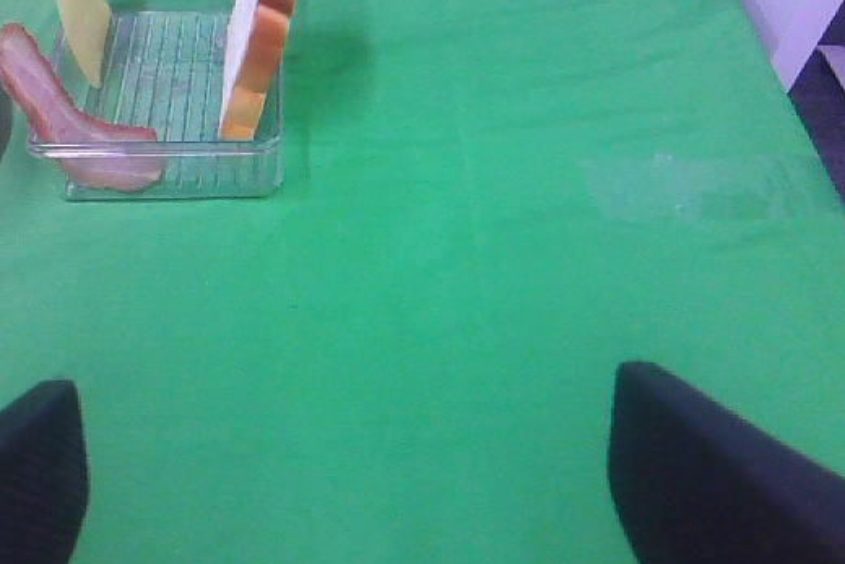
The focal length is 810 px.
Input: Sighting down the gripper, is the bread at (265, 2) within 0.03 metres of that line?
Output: No.
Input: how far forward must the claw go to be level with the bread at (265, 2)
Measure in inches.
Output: 12.8 inches.
